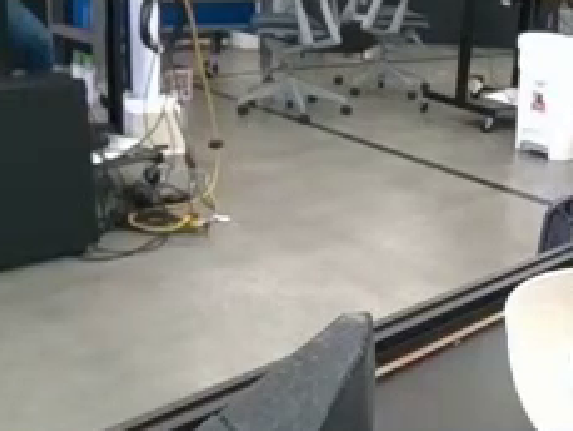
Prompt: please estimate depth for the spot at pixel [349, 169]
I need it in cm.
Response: 446.4

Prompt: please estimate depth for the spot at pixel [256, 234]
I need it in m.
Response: 3.497

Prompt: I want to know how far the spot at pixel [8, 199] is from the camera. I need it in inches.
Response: 119.5

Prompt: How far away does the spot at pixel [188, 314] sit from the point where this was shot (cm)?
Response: 279.5

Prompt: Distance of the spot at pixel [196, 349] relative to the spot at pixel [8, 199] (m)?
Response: 0.966

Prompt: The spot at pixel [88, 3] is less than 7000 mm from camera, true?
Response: yes

